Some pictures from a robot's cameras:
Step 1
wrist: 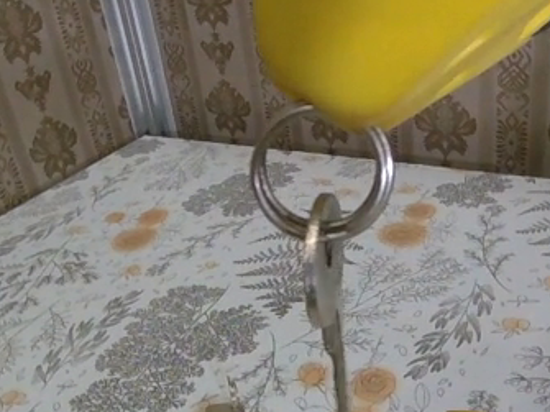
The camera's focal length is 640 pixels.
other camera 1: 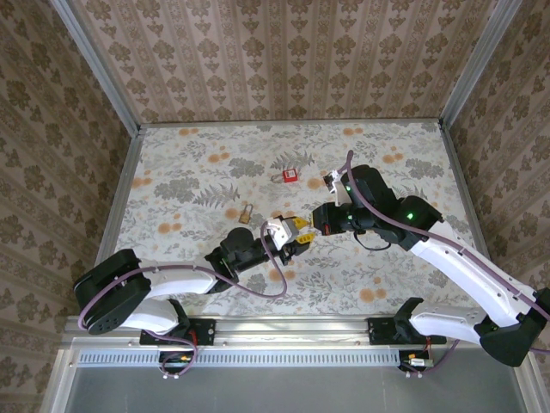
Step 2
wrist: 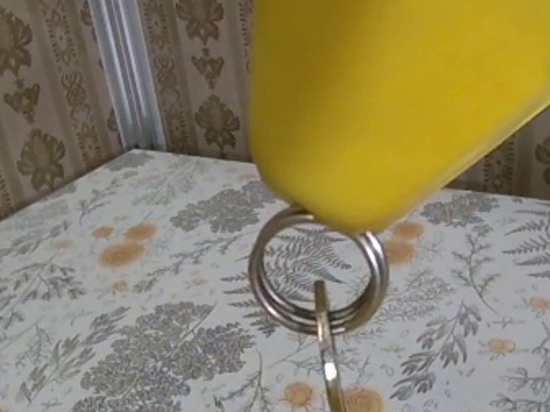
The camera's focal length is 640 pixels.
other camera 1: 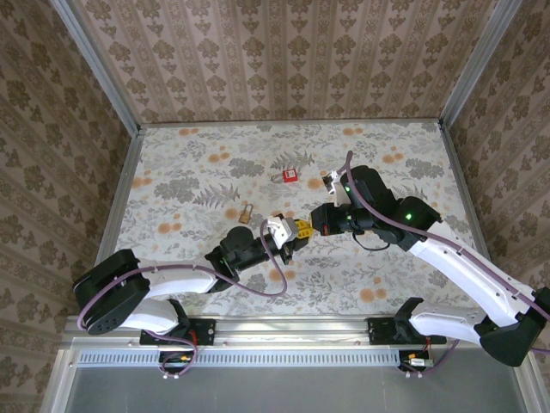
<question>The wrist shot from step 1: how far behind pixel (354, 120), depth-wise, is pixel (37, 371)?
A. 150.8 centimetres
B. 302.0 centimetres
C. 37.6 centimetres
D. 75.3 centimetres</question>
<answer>C</answer>
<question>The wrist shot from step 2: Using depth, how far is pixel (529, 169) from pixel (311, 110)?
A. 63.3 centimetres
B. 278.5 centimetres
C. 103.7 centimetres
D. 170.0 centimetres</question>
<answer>A</answer>
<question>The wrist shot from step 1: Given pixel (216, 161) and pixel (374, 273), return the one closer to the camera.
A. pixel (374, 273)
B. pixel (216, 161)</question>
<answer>A</answer>
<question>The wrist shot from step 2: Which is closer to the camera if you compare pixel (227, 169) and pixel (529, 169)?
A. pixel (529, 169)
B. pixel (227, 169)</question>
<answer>A</answer>
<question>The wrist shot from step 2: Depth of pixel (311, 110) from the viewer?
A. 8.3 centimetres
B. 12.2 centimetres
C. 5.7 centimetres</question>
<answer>C</answer>
